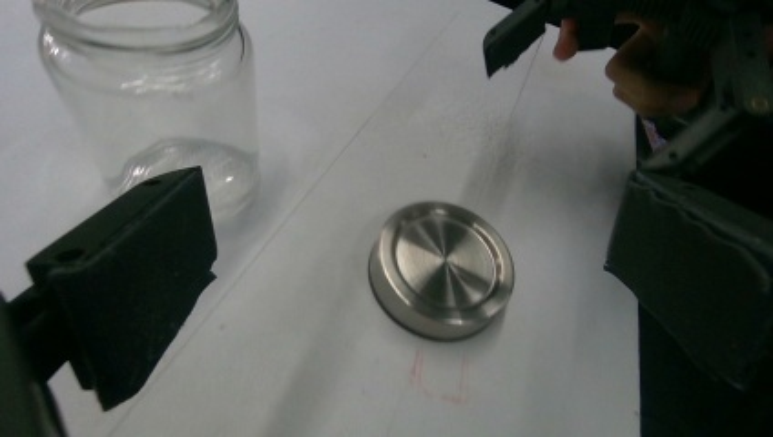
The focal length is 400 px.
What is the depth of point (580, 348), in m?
0.203
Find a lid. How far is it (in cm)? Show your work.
Location: (442, 268)
Edges: (378, 240), (505, 303)
Apparent size = √((505 − 378)² + (303 − 240)²) = 142 px
Physical size ≈ 6.8 cm
Distance from the camera = focal length × physical size ÷ apparent size = 400 × 6.8 ÷ 142 = 19.2 cm
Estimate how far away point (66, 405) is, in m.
0.143
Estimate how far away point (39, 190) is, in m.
0.194
